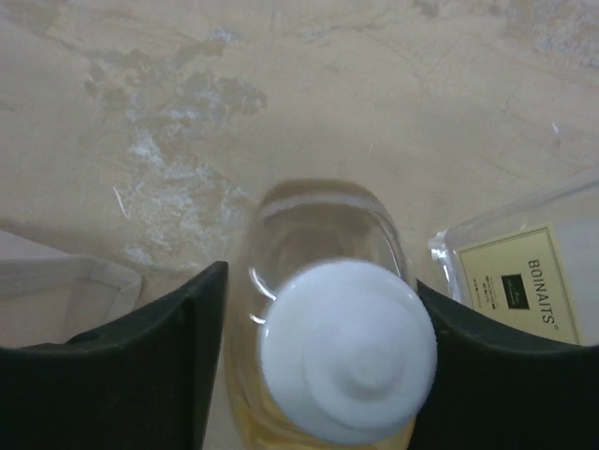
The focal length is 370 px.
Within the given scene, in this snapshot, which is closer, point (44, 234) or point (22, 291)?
point (22, 291)

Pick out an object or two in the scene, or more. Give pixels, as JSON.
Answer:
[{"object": "clear labelled bottle", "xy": [517, 279]}, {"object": "clear yellowish white-capped bottle", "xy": [344, 349]}]

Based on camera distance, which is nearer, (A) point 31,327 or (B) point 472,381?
(B) point 472,381

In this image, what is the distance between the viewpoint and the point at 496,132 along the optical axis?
0.883 ft

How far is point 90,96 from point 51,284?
0.525 feet

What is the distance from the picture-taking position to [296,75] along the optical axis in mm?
266

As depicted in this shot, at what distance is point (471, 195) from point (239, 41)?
0.20 meters

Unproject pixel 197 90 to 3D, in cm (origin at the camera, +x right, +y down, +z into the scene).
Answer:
(-7.6, -9.8, 25.8)

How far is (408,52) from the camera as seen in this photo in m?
0.28

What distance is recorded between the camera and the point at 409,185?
25.7 centimetres

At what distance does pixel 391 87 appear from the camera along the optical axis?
270 mm

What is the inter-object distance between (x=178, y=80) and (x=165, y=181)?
0.07 meters

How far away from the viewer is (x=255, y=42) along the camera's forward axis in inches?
10.59

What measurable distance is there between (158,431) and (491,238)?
15.3 cm

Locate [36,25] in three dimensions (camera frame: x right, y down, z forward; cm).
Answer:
(-19.1, -14.5, 25.9)

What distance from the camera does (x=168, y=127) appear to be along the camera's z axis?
0.25m

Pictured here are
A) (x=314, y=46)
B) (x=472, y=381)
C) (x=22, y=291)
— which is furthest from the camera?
(x=314, y=46)

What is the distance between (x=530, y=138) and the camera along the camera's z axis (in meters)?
0.27
